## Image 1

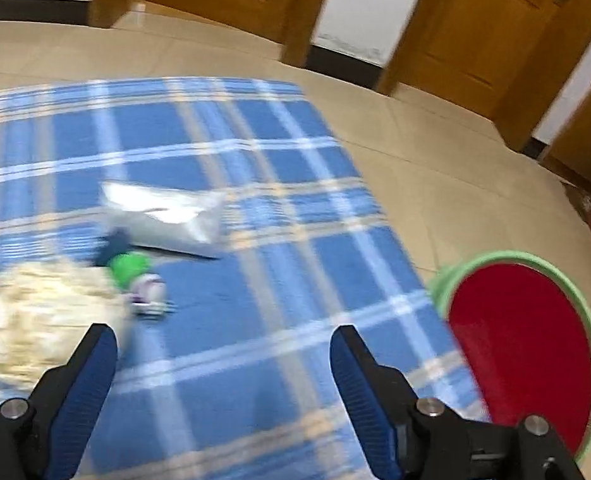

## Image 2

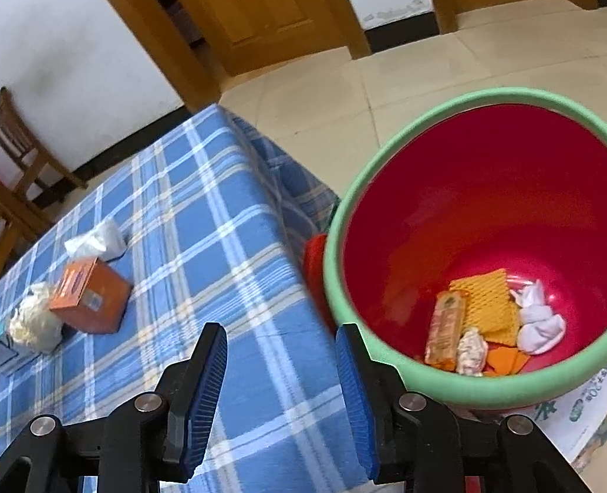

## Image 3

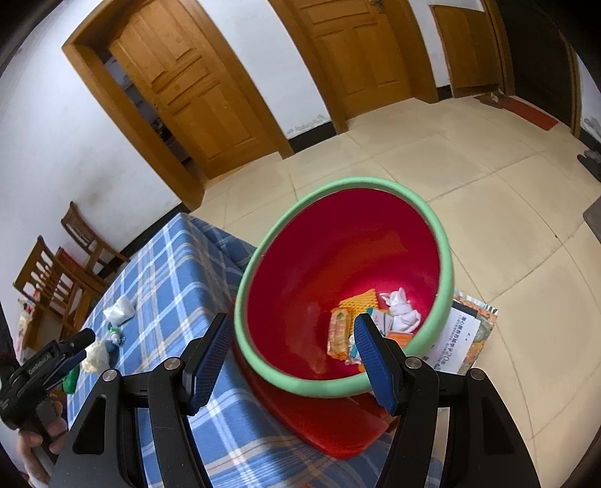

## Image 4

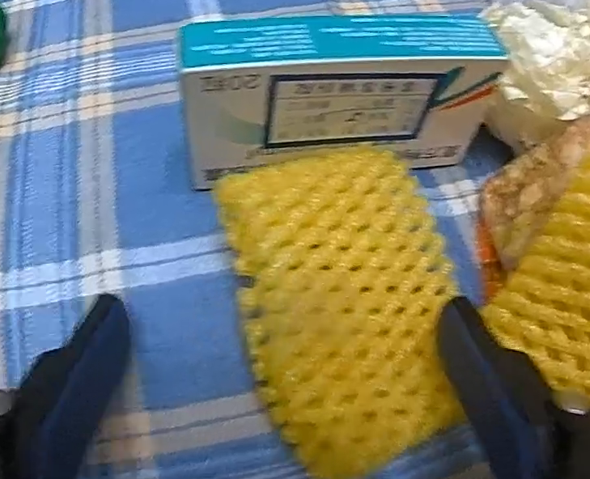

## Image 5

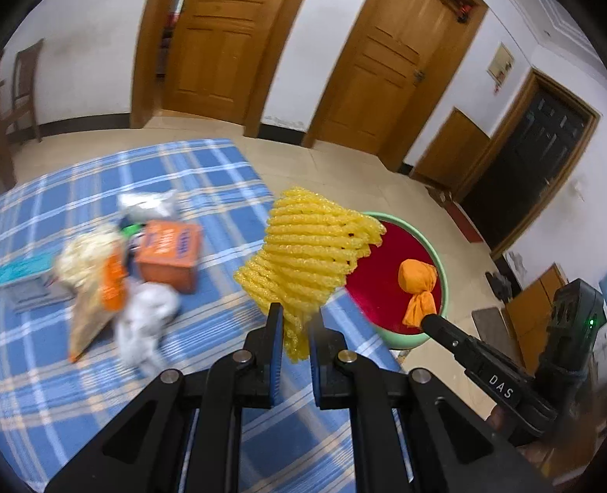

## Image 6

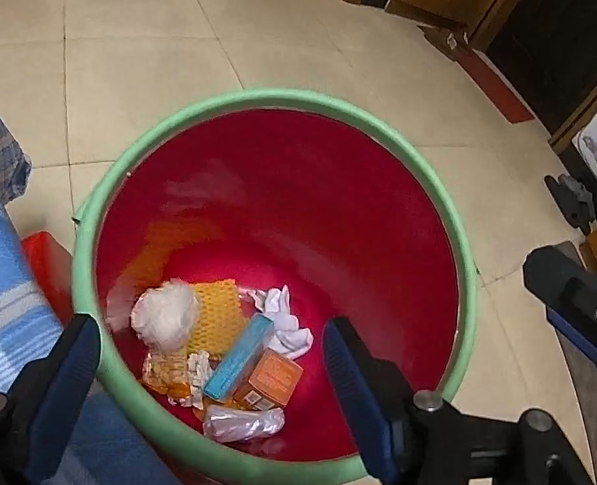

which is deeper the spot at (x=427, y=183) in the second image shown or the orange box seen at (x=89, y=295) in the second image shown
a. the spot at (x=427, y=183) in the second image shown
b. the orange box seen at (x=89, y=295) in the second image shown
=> a. the spot at (x=427, y=183) in the second image shown
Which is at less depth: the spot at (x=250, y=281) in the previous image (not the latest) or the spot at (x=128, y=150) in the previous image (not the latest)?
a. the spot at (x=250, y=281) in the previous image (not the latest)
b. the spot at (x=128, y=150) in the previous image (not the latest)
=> a. the spot at (x=250, y=281) in the previous image (not the latest)
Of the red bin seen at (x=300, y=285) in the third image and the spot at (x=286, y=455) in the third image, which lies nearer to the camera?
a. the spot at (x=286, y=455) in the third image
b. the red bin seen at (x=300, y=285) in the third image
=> a. the spot at (x=286, y=455) in the third image
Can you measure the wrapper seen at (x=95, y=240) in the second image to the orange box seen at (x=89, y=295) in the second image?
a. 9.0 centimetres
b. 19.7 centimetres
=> a. 9.0 centimetres
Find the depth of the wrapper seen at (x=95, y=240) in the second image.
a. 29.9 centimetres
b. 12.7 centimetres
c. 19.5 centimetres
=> a. 29.9 centimetres
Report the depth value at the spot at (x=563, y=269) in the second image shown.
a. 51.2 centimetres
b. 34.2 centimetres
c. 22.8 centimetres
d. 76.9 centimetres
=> b. 34.2 centimetres
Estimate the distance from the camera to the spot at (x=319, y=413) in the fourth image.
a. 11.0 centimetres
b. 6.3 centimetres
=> a. 11.0 centimetres
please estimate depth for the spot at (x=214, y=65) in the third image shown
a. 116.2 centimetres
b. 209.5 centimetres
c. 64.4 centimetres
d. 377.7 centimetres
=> a. 116.2 centimetres
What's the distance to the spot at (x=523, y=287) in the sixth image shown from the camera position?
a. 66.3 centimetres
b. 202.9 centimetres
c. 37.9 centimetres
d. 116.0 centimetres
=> d. 116.0 centimetres
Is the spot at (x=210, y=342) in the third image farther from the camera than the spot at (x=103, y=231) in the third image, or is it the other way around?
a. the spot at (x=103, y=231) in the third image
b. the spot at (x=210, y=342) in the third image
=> a. the spot at (x=103, y=231) in the third image
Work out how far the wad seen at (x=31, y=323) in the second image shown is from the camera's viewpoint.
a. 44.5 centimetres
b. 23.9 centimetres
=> b. 23.9 centimetres
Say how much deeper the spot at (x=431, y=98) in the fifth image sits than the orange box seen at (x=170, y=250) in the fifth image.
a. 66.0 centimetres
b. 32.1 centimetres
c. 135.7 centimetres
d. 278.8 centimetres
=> c. 135.7 centimetres
